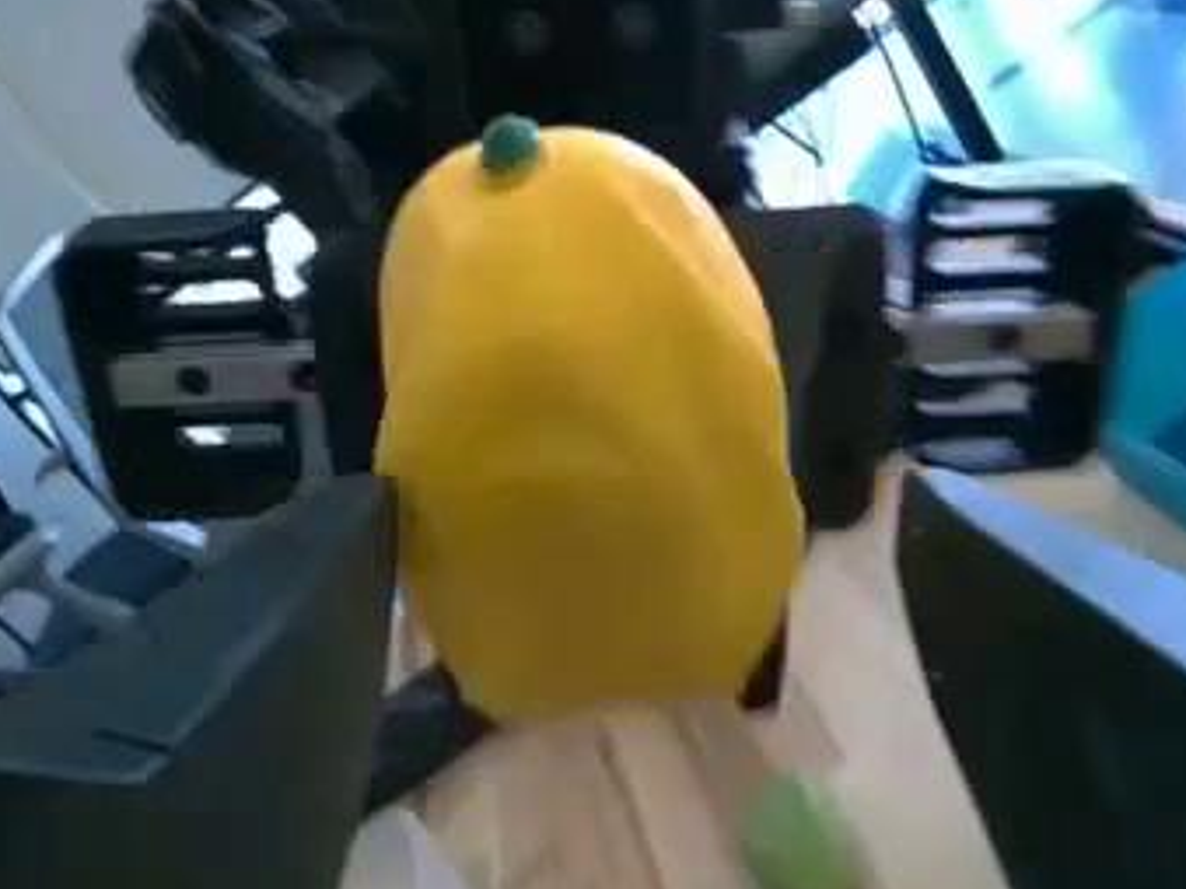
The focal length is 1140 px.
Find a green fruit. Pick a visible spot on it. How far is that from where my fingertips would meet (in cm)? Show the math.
Where the fingertips would meet: at (670, 515), depth ≈ 10.9 cm
Green fruit: at (799, 852), depth ≈ 44.7 cm
Ahead = object depth - fingertip depth = 44.7 - 10.9 = 33.8 cm
Right of the fingertips ≈ 8.4 cm
Down from the fingertips ≈ 19.1 cm
Distance = sqrt(ahead^2 + right^2 + down^2) = sqrt(33.8^2 + 8.4^2 + 19.1^2) = 39.7 cm
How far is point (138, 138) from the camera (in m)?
3.10
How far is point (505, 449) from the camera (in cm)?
10.2
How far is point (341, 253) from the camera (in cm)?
18.0
